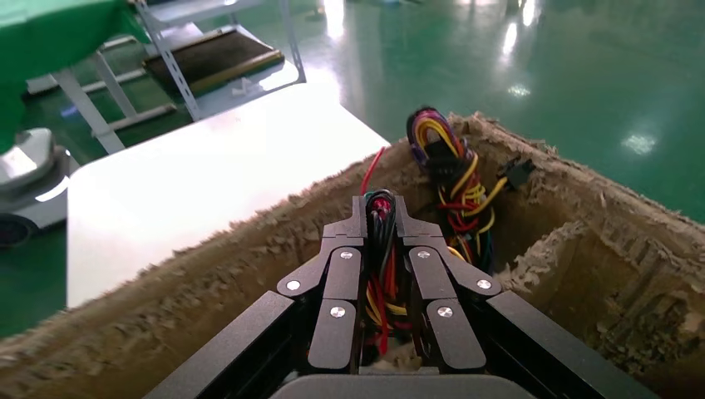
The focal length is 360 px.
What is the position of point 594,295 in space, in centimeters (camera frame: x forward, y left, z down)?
(21.4, -14.3, 5.5)

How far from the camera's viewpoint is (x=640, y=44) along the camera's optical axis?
2016 millimetres

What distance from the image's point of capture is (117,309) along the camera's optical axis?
0.179 m

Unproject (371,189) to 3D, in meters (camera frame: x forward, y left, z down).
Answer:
(0.231, -0.010, -0.009)

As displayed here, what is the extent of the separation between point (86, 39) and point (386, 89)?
141.4 cm

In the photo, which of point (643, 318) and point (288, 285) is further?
point (643, 318)

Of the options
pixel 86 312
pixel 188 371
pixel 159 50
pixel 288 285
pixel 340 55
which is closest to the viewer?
pixel 188 371

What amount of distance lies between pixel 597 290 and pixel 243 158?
660 millimetres

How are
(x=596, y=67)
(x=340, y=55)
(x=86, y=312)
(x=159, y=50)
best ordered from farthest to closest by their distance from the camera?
1. (x=340, y=55)
2. (x=596, y=67)
3. (x=159, y=50)
4. (x=86, y=312)

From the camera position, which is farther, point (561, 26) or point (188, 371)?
point (561, 26)

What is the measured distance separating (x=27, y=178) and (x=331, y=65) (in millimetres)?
1706

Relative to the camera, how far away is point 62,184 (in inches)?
59.58

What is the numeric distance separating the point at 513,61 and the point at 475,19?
2.264 ft

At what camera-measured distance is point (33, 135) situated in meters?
1.584

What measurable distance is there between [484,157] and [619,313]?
0.121 meters

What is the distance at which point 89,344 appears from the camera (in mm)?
178

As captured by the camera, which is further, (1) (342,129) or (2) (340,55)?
(2) (340,55)

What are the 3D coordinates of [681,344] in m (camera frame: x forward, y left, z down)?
(0.179, -0.163, 0.070)

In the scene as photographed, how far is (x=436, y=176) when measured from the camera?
0.747 ft

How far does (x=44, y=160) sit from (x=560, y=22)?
2915 mm

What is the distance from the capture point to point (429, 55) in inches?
89.99

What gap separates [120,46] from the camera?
3087 mm

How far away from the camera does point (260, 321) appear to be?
0.283ft
